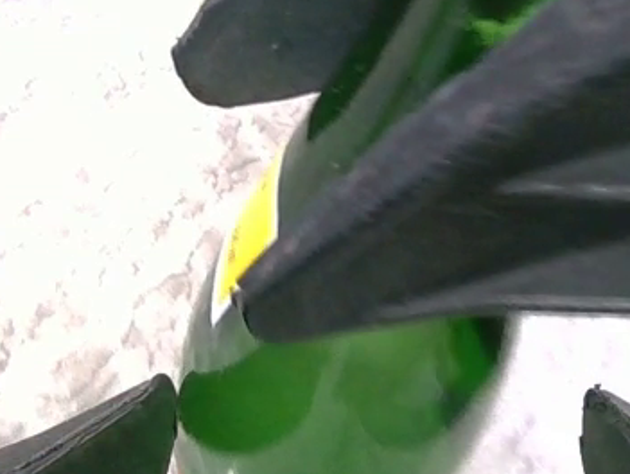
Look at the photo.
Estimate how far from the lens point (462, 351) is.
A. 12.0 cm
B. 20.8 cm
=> A
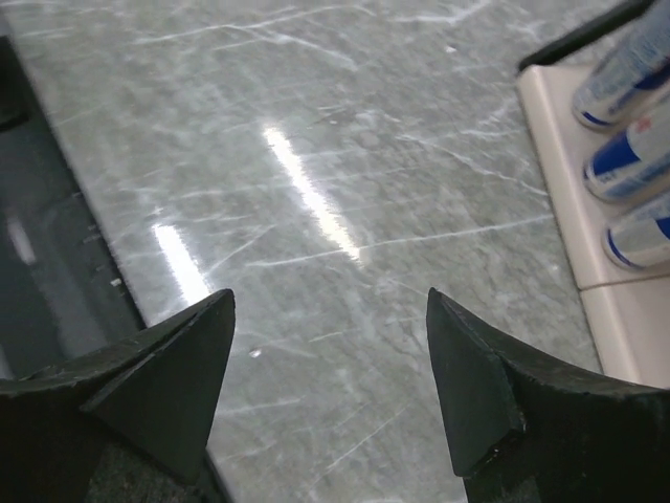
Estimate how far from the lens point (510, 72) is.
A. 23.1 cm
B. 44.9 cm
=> B
